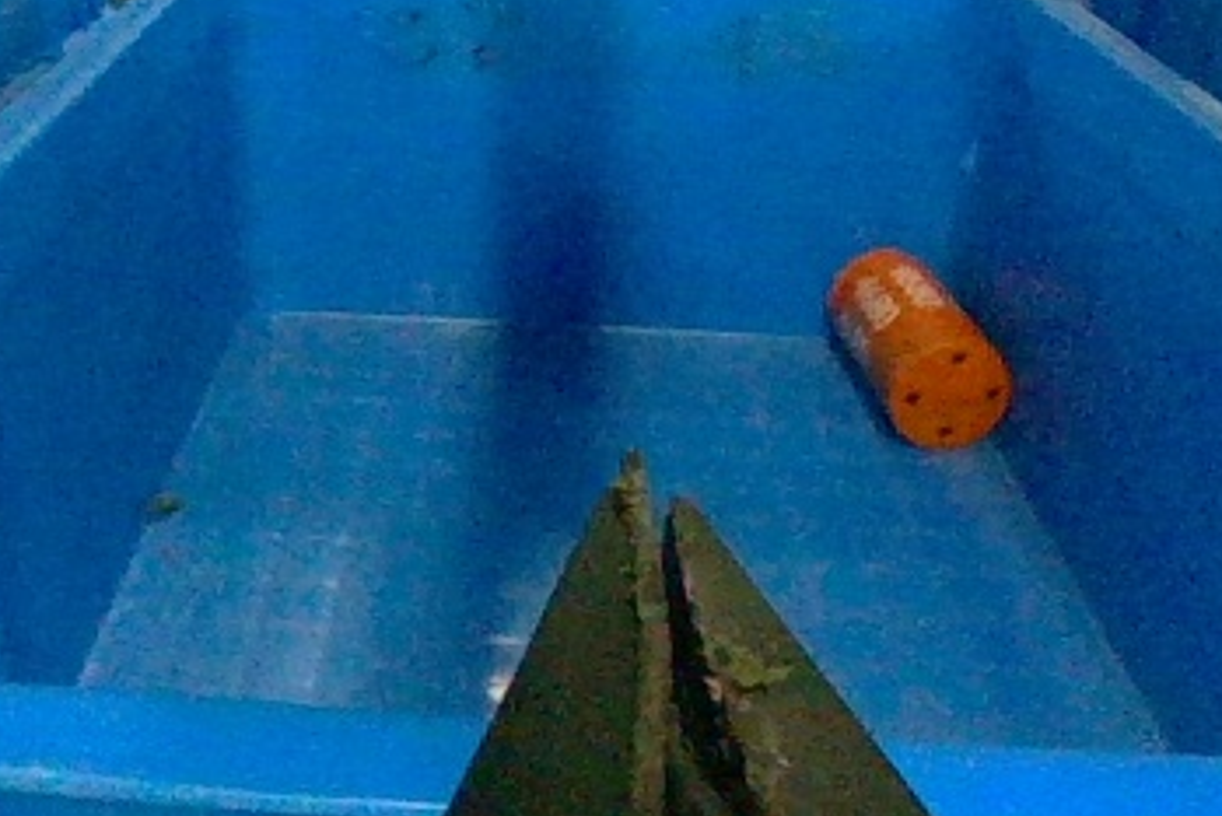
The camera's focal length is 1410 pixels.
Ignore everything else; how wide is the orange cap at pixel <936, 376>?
4 centimetres

